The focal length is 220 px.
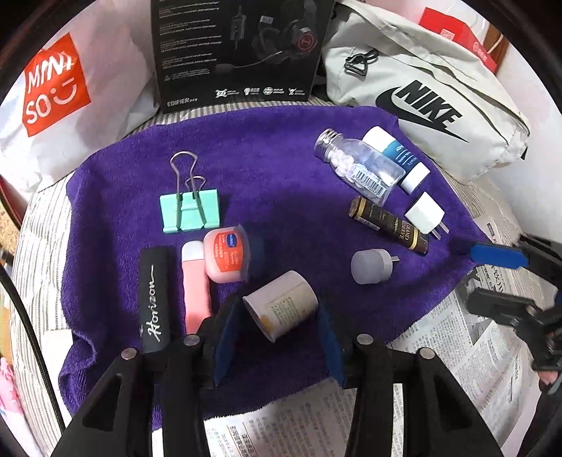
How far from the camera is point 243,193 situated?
164mm

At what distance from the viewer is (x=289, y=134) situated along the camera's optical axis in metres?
0.198

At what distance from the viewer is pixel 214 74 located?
19.5 centimetres

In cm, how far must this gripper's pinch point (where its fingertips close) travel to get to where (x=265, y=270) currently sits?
2.1

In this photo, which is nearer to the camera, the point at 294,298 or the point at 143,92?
the point at 294,298

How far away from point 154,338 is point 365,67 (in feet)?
1.192

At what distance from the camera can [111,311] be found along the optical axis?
4.11 inches

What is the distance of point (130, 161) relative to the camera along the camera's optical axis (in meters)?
0.146

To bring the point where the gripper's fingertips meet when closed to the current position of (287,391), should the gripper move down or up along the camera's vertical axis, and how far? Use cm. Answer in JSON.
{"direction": "down", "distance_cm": 4.9}

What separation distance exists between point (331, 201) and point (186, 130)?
0.462 ft

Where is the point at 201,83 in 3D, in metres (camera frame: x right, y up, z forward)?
(-0.095, 0.200, 0.200)

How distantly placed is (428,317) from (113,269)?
24.8cm

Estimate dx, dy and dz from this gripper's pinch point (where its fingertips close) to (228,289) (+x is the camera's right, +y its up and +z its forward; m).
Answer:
(-0.030, 0.006, -0.001)

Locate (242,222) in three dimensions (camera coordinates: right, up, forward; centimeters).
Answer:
(-2.6, 1.6, 15.3)

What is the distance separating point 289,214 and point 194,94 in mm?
210

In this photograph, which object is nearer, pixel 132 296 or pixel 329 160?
pixel 132 296

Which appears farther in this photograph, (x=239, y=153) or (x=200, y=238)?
(x=239, y=153)

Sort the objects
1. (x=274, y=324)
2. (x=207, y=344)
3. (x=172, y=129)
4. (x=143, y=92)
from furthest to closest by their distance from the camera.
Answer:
(x=143, y=92)
(x=172, y=129)
(x=274, y=324)
(x=207, y=344)

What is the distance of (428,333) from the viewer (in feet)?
0.442

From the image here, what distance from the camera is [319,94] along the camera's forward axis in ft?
0.939

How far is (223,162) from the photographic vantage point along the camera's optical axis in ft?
0.581

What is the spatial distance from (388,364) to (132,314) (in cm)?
14.3

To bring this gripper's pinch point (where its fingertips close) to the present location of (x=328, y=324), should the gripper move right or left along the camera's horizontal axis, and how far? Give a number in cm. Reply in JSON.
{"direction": "right", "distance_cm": 2.3}

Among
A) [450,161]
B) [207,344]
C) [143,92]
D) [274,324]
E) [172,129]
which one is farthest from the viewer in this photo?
[450,161]

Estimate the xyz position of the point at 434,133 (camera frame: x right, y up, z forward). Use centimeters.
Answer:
(21.9, 15.5, 21.3)

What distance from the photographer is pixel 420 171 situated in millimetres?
168
